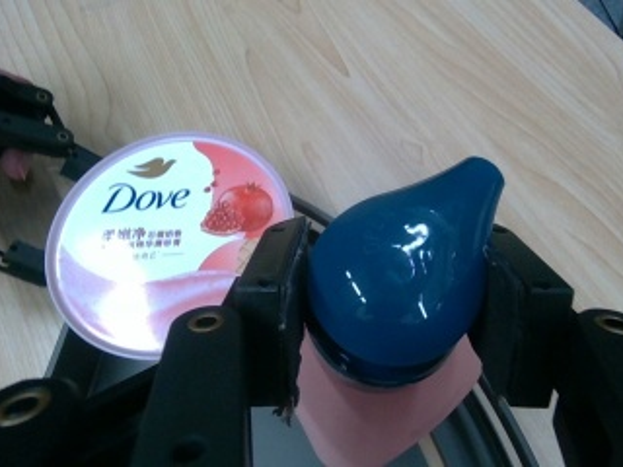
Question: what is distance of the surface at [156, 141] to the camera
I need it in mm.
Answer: 189 millimeters

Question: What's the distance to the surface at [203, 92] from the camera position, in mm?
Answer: 292 millimeters

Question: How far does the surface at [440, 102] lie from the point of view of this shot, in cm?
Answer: 28.1 centimeters

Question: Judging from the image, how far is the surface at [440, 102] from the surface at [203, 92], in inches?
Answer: 6.3 inches

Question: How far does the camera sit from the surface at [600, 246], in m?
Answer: 0.235 meters

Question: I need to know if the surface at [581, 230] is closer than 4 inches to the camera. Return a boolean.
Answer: false

